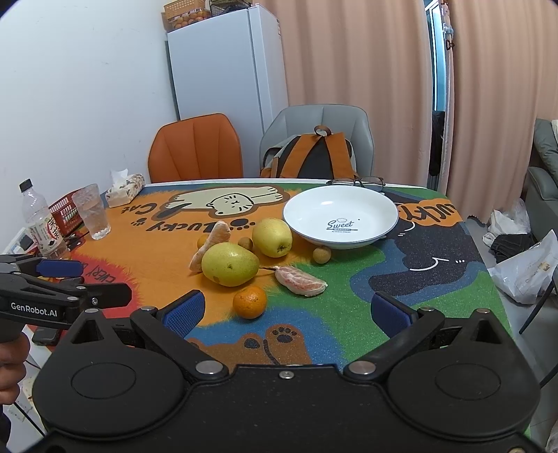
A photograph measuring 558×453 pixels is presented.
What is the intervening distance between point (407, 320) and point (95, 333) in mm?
119

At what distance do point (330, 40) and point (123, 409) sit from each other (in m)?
1.739

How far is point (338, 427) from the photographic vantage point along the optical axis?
3.8cm

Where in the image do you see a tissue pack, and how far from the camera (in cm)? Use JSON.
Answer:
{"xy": [125, 186], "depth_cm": 68.3}

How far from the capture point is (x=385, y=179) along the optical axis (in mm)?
1629

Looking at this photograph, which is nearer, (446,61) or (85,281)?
(85,281)

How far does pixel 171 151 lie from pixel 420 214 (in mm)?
1148

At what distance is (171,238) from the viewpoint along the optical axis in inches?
19.54

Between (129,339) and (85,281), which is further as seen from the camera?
(85,281)

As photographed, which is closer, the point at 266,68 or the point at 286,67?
the point at 266,68

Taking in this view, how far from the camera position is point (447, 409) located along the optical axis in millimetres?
36

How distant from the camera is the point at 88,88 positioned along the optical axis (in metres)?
0.689

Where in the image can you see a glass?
(91, 210)

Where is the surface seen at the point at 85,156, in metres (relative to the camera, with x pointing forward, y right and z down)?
(0.759, -0.787, -0.287)

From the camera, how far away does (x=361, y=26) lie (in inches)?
45.57

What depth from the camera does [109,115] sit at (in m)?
0.836

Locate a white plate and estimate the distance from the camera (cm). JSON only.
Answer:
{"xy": [300, 212], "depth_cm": 48.3}

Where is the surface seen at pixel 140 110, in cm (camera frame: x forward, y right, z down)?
(101.0, -70.2, -57.7)

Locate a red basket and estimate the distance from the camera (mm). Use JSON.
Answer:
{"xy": [64, 212], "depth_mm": 537}

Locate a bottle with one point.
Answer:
[40,219]

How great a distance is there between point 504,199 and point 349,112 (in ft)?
5.027

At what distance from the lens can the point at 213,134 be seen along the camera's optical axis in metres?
1.181
